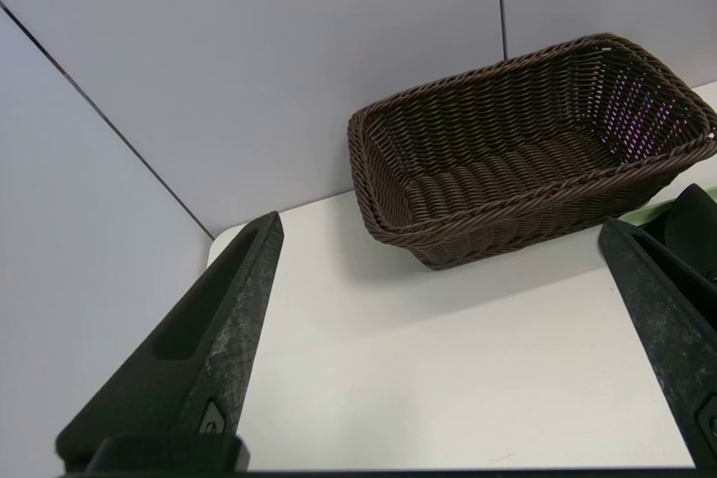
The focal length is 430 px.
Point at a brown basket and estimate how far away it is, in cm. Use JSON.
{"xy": [514, 151], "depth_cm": 49.9}
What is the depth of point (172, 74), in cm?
40.4
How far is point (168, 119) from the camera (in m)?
0.436
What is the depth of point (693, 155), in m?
0.320
